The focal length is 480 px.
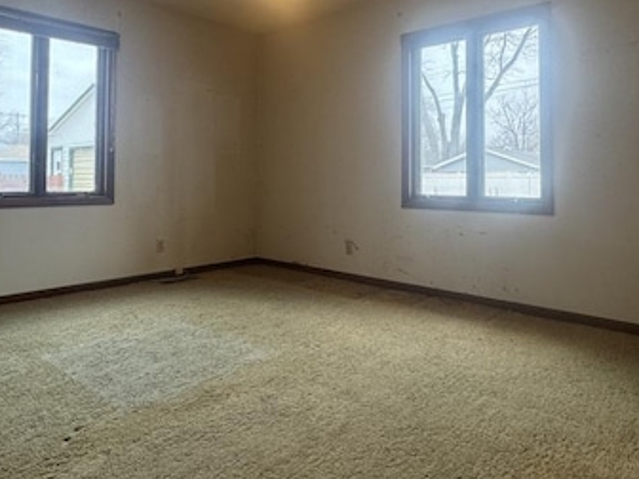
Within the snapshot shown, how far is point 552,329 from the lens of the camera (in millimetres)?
3296

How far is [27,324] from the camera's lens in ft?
10.1

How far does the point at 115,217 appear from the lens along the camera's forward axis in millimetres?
4116

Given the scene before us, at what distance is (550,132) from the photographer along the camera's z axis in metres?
3.39

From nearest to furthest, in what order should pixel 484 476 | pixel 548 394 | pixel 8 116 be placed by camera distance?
pixel 484 476, pixel 548 394, pixel 8 116

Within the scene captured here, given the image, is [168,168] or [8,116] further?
[168,168]

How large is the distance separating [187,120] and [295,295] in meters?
2.03

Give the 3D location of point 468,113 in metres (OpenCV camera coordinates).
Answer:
(1.15, -1.02, 3.78)

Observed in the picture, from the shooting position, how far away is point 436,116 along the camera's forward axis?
158 inches

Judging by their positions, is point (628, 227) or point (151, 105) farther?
point (151, 105)

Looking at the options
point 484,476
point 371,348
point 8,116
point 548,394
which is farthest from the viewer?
point 8,116

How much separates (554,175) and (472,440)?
215cm

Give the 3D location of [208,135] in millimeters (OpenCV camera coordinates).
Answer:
(-1160, -1091, 4803)

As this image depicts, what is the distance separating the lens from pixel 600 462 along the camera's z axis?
1.84 m

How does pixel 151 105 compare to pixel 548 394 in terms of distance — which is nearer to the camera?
pixel 548 394

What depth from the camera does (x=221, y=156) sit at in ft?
16.3

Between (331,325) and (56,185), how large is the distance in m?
2.46

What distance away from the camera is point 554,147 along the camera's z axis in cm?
339

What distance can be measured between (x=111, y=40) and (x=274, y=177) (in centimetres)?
213

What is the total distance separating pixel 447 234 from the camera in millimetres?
3976

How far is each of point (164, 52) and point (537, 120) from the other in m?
3.25

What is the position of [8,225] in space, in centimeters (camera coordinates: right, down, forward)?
(-234, -12, 346)

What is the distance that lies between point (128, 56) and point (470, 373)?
3.63m
